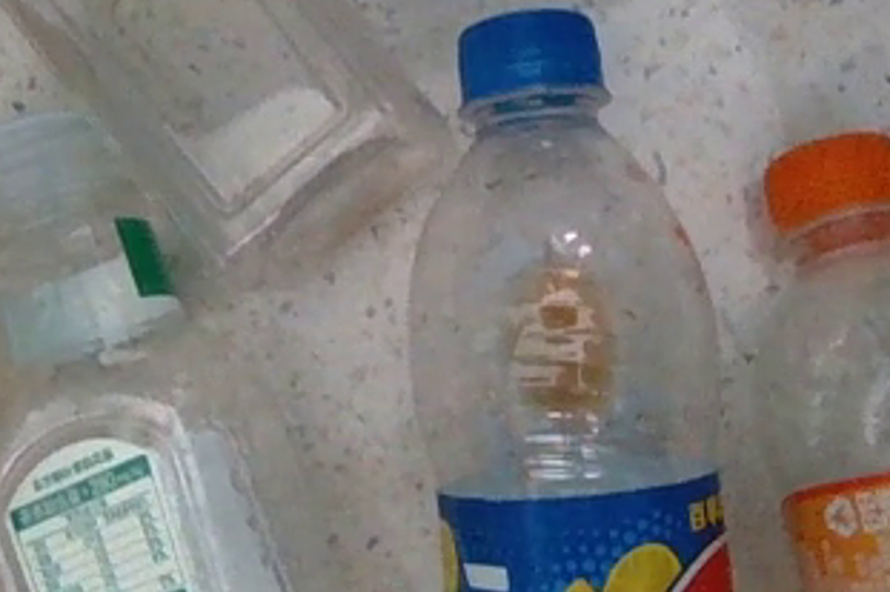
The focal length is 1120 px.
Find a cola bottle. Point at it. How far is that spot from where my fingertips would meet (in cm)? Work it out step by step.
Where the fingertips would meet: at (470, 590), depth ≈ 9.3 cm
Cola bottle: at (579, 424), depth ≈ 20.4 cm
Ahead = object depth - fingertip depth = 20.4 - 9.3 = 11.1 cm
Right of the fingertips ≈ 2.2 cm
Down from the fingertips ≈ 1.1 cm
Total distance = √(ahead² + right² + down²) = √(11.1² + 2.2² + 1.1²) = 11.4 cm
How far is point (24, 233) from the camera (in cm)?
23.7
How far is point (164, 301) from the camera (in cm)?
24.3
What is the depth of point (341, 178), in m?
0.229
